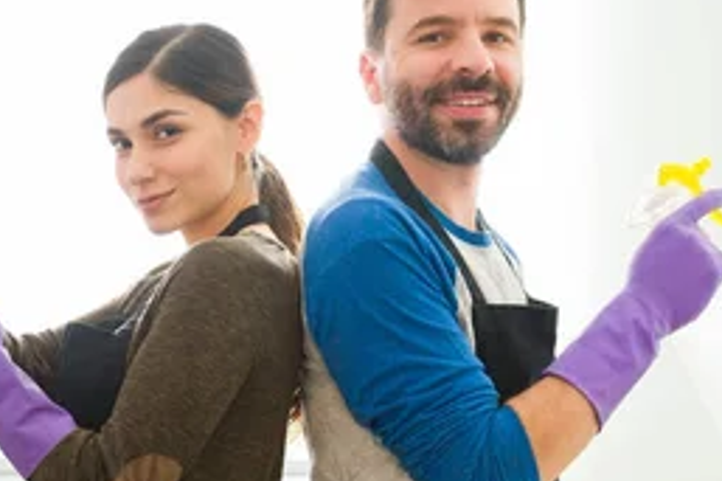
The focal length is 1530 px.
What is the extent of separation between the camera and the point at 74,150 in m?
2.77

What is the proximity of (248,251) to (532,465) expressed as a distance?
0.30 meters

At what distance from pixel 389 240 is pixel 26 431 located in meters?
0.33

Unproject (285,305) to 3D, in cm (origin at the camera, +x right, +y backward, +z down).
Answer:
(-6, -130, 5)

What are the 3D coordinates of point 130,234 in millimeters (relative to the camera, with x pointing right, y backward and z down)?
(-421, -2789, -12)

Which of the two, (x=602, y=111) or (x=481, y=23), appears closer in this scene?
(x=481, y=23)

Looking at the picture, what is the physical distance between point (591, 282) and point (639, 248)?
1554 mm

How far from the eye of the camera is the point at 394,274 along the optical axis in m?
1.23

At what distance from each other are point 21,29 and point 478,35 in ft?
5.30

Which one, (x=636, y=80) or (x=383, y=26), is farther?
(x=636, y=80)

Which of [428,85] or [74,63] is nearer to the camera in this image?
[428,85]

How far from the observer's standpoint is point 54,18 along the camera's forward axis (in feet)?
9.10

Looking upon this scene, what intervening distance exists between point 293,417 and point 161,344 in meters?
0.22

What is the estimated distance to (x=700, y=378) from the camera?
2.87 m

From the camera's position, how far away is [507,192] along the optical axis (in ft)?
9.42

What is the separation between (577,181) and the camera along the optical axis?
9.54 feet

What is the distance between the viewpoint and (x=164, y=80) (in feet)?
4.62

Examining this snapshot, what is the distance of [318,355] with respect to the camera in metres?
1.30

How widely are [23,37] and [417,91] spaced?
1.60 metres

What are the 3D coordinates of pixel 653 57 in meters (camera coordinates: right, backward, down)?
(0.53, -2.93, -0.33)

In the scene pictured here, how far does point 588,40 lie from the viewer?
291cm
